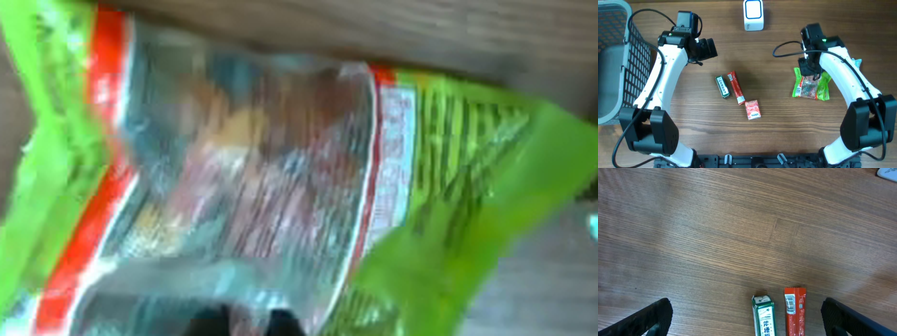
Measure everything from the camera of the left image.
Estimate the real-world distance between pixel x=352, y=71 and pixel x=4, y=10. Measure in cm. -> 9.6
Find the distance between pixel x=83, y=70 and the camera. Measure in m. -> 0.157
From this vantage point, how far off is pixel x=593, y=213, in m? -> 0.230
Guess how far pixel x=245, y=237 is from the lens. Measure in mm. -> 183
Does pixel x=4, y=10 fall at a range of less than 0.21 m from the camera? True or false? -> true
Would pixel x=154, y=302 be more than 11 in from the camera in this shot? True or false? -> false
